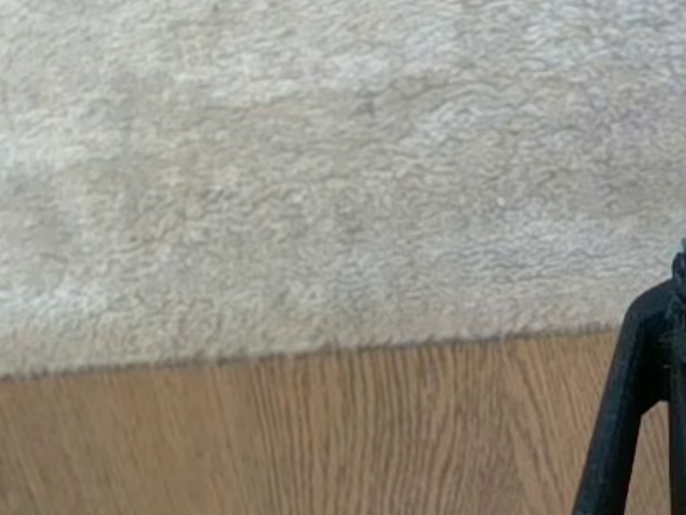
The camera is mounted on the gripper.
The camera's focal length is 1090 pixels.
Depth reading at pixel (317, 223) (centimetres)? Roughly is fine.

about 50 cm

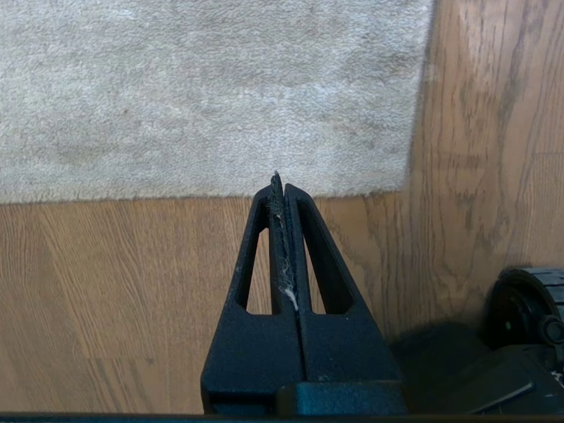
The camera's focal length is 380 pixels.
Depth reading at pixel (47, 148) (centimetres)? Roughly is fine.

about 45 cm

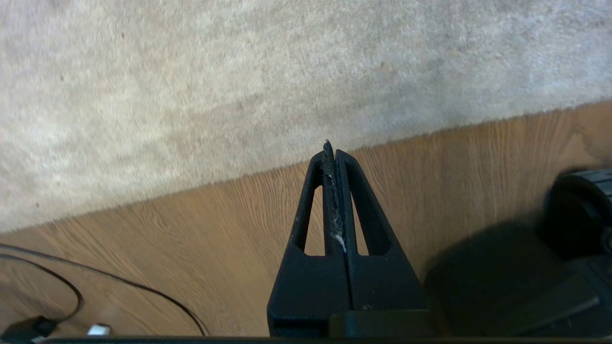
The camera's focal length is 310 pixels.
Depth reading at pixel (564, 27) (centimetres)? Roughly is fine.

about 34 cm

